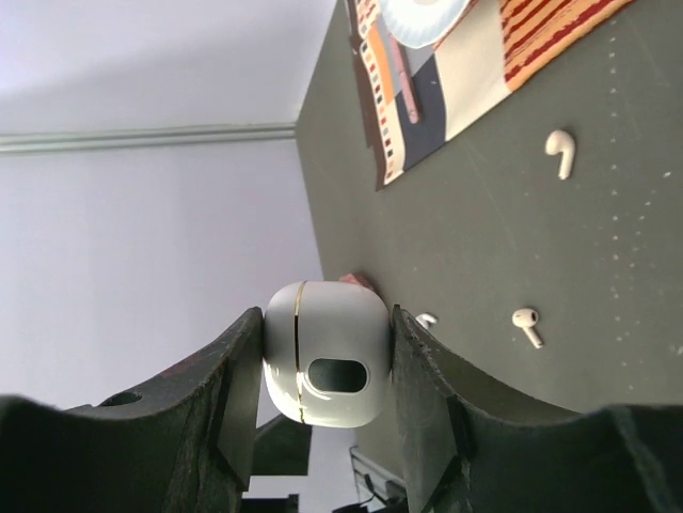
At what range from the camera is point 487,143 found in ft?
1.143

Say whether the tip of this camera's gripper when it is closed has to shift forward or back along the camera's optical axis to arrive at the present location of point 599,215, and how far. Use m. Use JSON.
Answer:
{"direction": "forward", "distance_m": 0.110}

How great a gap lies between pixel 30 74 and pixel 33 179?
0.231 m

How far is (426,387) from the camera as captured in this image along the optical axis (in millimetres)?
89

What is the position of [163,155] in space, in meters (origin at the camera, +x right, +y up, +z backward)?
(-0.387, 0.228, -0.908)

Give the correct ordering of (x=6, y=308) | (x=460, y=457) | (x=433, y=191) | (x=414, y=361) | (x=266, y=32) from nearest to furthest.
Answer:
(x=460, y=457)
(x=414, y=361)
(x=433, y=191)
(x=266, y=32)
(x=6, y=308)

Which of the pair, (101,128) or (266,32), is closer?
(266,32)

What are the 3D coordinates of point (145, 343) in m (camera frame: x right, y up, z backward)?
(-0.383, -0.163, -0.813)

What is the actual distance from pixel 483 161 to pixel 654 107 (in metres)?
0.143

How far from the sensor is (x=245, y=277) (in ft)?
2.935

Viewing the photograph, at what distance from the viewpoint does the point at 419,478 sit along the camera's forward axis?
9.6 cm

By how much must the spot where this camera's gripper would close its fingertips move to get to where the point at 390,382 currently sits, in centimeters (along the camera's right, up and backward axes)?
(2.1, -2.2, 0.4)

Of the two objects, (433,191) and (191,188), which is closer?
(433,191)

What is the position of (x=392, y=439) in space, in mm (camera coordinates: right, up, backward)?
(79, -280, -648)

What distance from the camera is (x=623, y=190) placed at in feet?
0.794

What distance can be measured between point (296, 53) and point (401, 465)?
713 mm

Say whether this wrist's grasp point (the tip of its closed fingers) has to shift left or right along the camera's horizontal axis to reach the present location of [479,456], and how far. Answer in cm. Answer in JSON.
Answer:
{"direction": "right", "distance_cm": 2.3}

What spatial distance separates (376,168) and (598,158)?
0.332m

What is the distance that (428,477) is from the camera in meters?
0.088

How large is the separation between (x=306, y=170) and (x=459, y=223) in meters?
0.554

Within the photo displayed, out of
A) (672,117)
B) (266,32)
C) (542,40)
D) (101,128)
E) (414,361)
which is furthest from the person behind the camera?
(101,128)

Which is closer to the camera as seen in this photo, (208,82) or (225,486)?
(225,486)

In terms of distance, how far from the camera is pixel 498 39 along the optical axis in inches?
12.22

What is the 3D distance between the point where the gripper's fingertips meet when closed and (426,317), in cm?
35.0

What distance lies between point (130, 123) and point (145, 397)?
0.936m

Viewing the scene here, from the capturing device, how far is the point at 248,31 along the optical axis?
26.72 inches

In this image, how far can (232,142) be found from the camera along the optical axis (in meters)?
0.956
